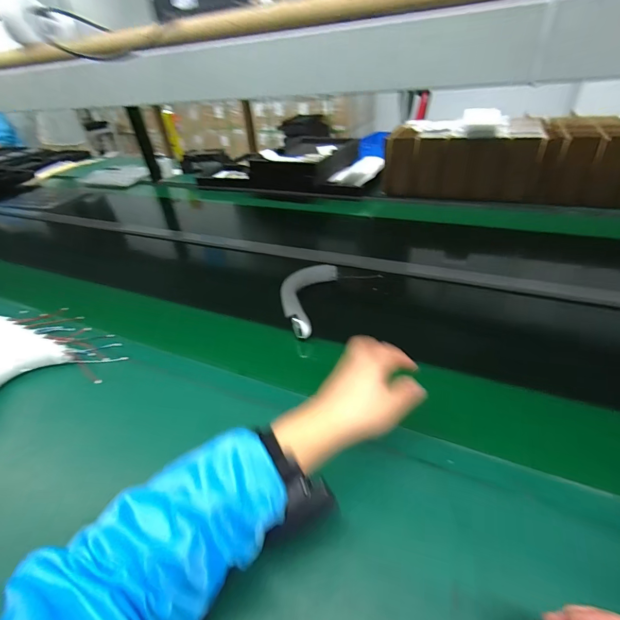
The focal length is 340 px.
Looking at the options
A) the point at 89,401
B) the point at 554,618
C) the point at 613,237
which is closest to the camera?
the point at 554,618

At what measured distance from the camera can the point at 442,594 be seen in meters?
0.315

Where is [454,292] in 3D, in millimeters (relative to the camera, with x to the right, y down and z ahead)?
(316, -39, 737)

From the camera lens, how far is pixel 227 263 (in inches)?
83.65

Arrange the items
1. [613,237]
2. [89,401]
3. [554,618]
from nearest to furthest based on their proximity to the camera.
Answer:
[554,618] → [89,401] → [613,237]

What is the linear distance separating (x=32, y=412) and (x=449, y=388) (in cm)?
66.2

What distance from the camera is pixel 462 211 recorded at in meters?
1.163

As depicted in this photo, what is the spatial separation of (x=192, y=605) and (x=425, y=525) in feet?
0.764

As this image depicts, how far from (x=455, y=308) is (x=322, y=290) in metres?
0.304

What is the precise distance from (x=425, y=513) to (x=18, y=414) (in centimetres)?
61.4

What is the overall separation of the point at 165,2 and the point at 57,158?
2.358 m

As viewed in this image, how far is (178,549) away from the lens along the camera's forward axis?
0.882ft

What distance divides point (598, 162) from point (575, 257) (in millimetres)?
303

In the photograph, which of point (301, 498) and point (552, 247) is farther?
point (552, 247)

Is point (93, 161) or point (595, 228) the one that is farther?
point (93, 161)

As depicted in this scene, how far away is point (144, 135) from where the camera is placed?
138.0cm

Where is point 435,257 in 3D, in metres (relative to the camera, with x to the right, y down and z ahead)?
(0.476, -0.198, 1.274)

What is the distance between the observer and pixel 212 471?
0.980ft

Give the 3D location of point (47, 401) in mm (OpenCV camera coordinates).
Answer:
(-426, 148, 545)

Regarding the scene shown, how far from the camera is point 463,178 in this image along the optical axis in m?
1.104

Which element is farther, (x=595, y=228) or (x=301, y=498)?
(x=595, y=228)

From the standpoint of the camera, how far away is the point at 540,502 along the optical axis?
0.383 m

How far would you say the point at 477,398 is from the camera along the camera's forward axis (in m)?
0.525
